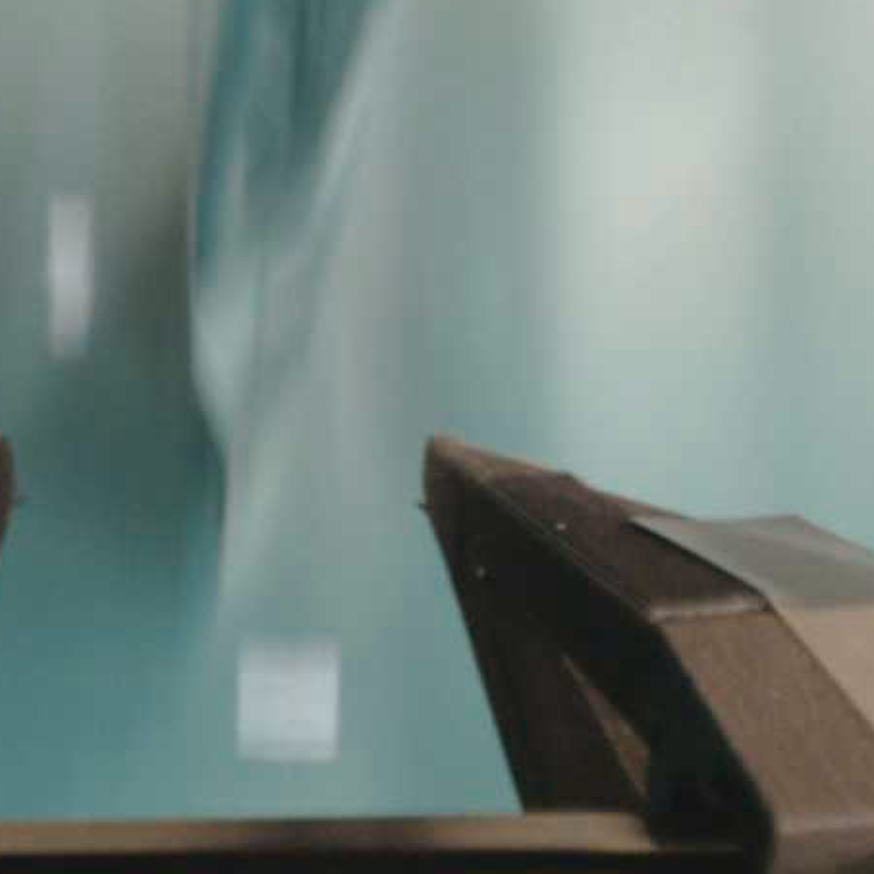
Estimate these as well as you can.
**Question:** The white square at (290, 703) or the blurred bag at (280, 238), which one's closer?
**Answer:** The white square sits closer.

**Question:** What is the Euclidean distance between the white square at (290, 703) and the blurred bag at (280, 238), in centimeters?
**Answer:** Estimated: 9.9 cm.

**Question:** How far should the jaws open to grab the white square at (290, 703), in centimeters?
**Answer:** 1.9 cm, roughly.

